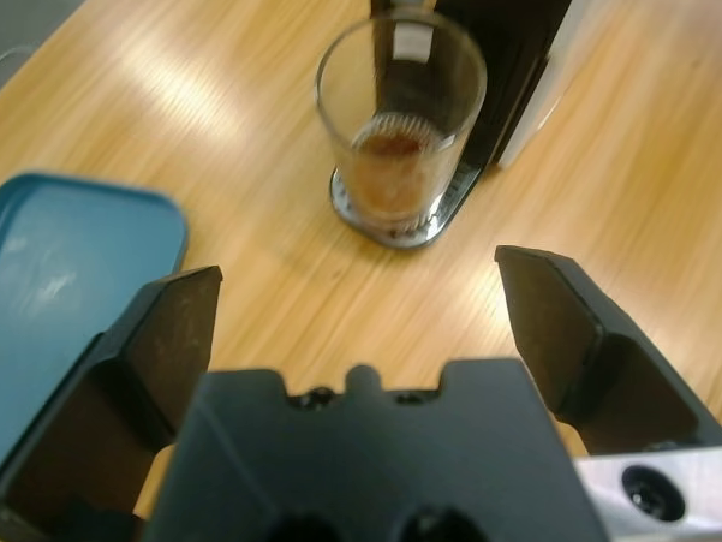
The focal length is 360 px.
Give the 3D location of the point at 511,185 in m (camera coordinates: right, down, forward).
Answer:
(0.106, -0.060, 0.257)

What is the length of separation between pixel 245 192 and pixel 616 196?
264 mm

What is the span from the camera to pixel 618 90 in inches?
10.69

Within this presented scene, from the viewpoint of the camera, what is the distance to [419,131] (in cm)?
23.2

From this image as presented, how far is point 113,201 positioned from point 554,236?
323 millimetres

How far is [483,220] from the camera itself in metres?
0.251

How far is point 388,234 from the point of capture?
22.4 cm

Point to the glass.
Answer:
(400,101)

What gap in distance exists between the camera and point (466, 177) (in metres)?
0.233

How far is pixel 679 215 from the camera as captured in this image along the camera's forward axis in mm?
242

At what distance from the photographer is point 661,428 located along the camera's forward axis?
0.202 feet

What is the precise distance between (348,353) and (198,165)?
7.36 inches

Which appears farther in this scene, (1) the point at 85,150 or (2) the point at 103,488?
(1) the point at 85,150

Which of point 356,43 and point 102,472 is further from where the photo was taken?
point 356,43

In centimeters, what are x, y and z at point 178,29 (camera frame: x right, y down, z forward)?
(-16.0, -21.1, 32.2)

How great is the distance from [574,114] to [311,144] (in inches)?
7.72

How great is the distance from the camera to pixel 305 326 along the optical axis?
0.786 feet

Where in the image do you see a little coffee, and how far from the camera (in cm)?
[391, 174], 16.4 cm

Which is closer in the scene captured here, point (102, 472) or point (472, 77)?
point (102, 472)
